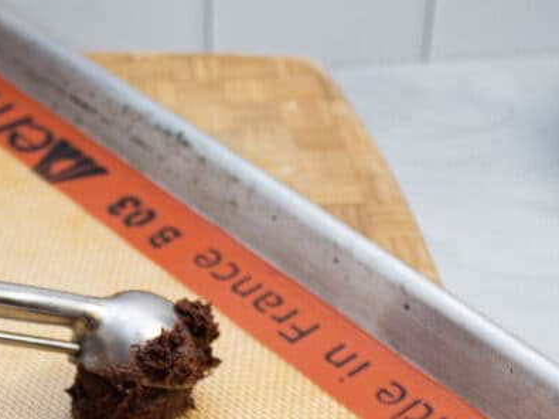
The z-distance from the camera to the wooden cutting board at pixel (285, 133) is 72.5 centimetres.
